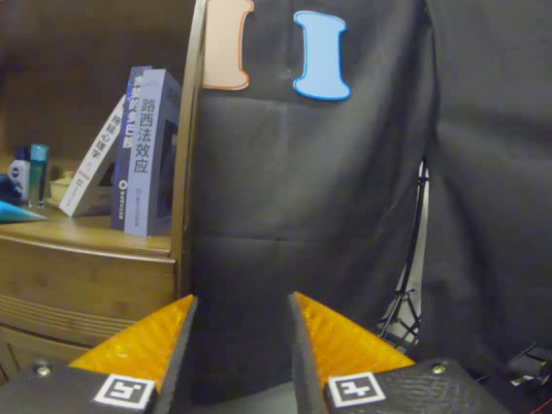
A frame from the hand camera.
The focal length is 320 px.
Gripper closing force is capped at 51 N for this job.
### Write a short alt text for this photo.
A gripper with orange fingers faces a dark curtain beside a wooden cabinet holding books and bottles.

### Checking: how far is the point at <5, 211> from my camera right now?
30.8 centimeters

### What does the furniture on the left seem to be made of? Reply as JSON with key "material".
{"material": "wood"}

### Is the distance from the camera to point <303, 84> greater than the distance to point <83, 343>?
yep

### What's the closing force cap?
51 N

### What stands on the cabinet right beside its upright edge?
Books

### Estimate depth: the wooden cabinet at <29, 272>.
28.4 centimeters

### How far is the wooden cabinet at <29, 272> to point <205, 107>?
58.1 centimeters

